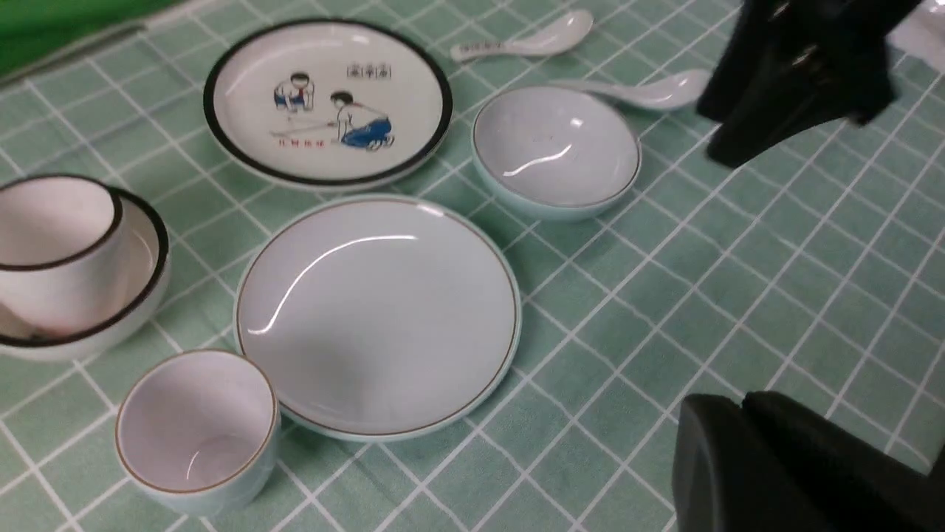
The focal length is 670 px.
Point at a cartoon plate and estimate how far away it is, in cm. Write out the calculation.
Position in the image: (329, 97)
Opposite edges: (204, 91), (451, 116)
Size in the image = sqrt((451 - 204)^2 + (116 - 91)^2) = 248 px
Actual size ≈ 18.7 cm
Depth = focal length * actual size / size in the image = 670 * 18.7 / 248 = 50.5 cm
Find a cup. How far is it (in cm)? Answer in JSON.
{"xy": [198, 422], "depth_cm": 36.2}
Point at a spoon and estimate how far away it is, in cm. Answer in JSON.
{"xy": [565, 32], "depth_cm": 61.0}
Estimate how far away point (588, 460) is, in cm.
40.5
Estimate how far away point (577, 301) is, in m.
0.471
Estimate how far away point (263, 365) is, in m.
0.396
